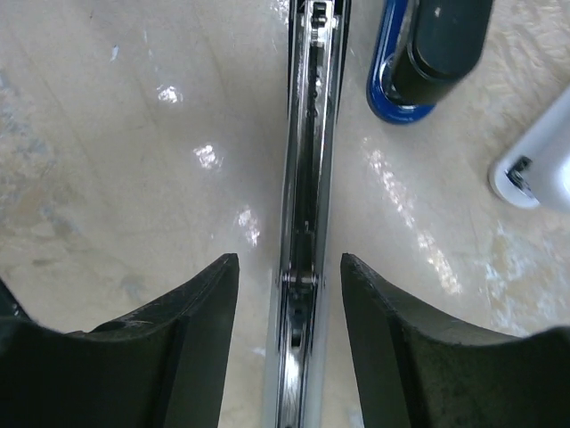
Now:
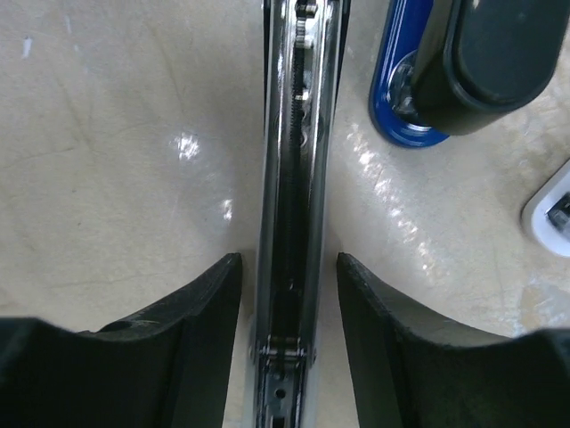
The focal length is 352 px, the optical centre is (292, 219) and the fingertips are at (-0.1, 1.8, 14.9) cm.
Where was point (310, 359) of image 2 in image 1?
[321, 286]
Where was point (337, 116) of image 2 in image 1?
[343, 100]
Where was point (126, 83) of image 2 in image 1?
[185, 77]
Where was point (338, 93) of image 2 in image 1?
[343, 82]
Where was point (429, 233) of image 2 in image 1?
[415, 191]
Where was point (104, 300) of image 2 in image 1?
[161, 246]
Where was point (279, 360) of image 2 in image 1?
[297, 285]
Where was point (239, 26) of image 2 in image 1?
[269, 34]
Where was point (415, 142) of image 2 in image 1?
[402, 118]
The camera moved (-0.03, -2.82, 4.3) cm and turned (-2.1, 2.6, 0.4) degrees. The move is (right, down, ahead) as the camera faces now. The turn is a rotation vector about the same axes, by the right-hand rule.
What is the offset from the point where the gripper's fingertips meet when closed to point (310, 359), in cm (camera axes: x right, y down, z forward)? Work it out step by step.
Match in image 1: (321, 286)
Lens distortion: small
Corrected for the turn = (321, 286) rotated by (2.1, -2.6, -0.4) degrees = (305, 272)
Disparity in y = 272 − 359 = -87 px
Pixels from centre = 272 − 219 = 53 px
Depth = (focal length × move down − pixels from centre × move ahead) / disparity = (352 × (-2.82) − 53 × 4.3) / (-87) = (-992.64 − 227.9) / (-87) = -1220.54 / (-87) = 14.0 cm
Right of the camera = (x − centre x) × depth / focal length = (310 − 292) × 14.0 / 352 = 0.7 cm
Down from the camera = (y − centre y) × depth / focal length = (359 − 219) × 14.0 / 352 = 5.6 cm
Offset = (right, down, depth) − fingertips = (0.7, 5.6, 14.0) − (-0.1, 1.8, 14.9) = (0.8, 3.8, -0.9) cm
Between the fingers? maybe
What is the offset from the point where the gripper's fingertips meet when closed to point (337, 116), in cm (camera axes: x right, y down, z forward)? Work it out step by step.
Match in image 1: (343, 100)
Lens distortion: small
Corrected for the turn = (343, 100) rotated by (2.1, -2.6, -0.4) degrees = (326, 86)
Disparity in y = 86 − 116 = -30 px
Pixels from centre = 86 − 219 = -133 px
Depth = (focal length × move down − pixels from centre × move ahead) / disparity = (352 × (-2.82) − (-133) × 4.3) / (-30) = (-992.64 − (-571.9)) / (-30) = -420.74 / (-30) = 14.0 cm
Right of the camera = (x − centre x) × depth / focal length = (337 − 292) × 14.0 / 352 = 1.8 cm
Down from the camera = (y − centre y) × depth / focal length = (116 − 219) × 14.0 / 352 = -4.1 cm
Offset = (right, down, depth) − fingertips = (1.8, -4.1, 14.0) − (-0.1, 1.8, 14.9) = (1.9, -5.9, -0.9) cm
Between the fingers? no
